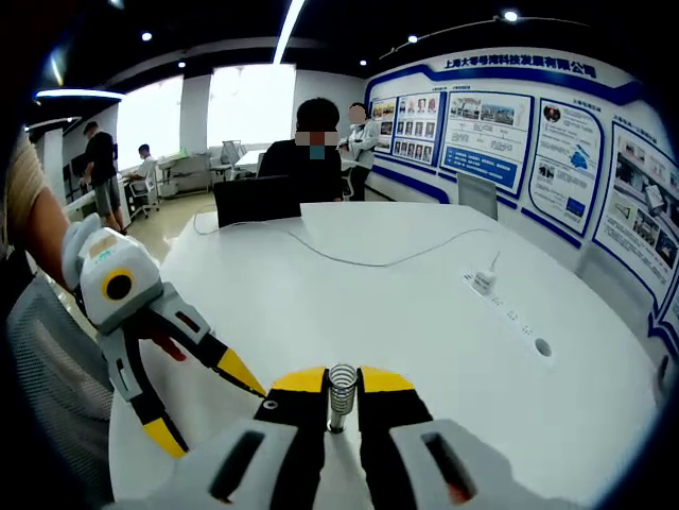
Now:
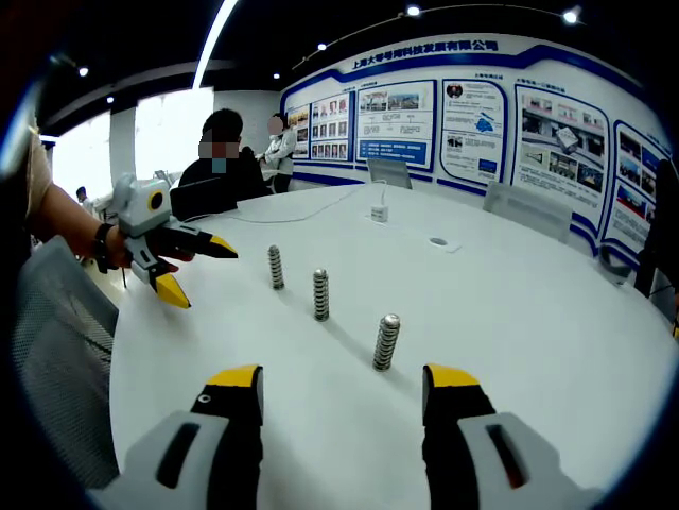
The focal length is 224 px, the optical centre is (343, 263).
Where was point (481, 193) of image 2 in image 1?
[565, 237]
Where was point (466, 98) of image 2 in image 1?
[563, 125]
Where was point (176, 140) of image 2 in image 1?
[253, 112]
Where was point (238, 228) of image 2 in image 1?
[293, 261]
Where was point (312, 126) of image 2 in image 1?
[397, 121]
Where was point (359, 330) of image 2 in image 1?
out of view
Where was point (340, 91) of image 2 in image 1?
[430, 90]
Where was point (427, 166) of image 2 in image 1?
[513, 191]
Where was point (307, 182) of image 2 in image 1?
[385, 178]
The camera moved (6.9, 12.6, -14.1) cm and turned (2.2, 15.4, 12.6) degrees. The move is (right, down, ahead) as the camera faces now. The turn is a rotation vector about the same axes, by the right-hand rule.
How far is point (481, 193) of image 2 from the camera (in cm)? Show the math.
Same point in image 1: (565, 237)
Lens distortion: too large to triangulate
Depth: about 173.6 cm
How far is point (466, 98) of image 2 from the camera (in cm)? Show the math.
Same point in image 1: (563, 125)
Lens distortion: too large to triangulate
Depth: about 144.4 cm
